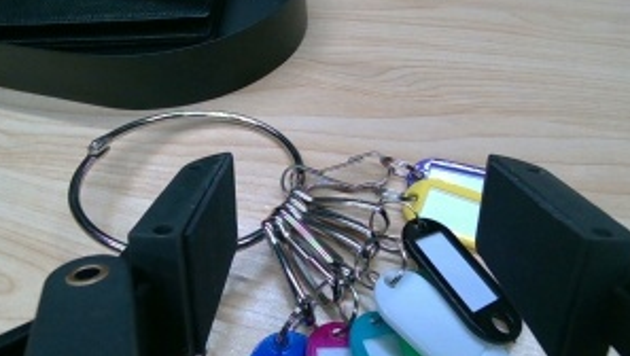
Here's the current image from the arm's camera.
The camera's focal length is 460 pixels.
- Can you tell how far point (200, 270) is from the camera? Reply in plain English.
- The depth of point (200, 270) is 76 millimetres.
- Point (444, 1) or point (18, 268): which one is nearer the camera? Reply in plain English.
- Between point (444, 1) and point (18, 268), the one that comes first in depth is point (18, 268).
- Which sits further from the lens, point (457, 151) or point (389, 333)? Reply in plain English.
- Between point (389, 333) and point (457, 151), the greater distance from the camera belongs to point (457, 151).
